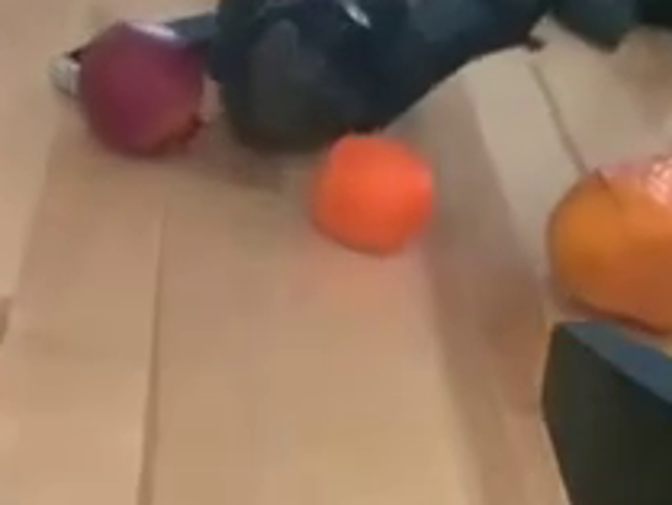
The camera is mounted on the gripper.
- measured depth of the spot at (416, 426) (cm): 32
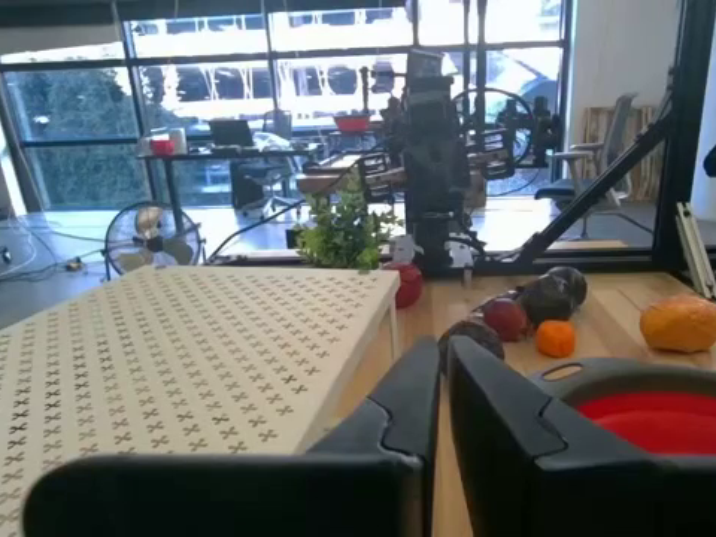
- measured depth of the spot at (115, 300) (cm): 34
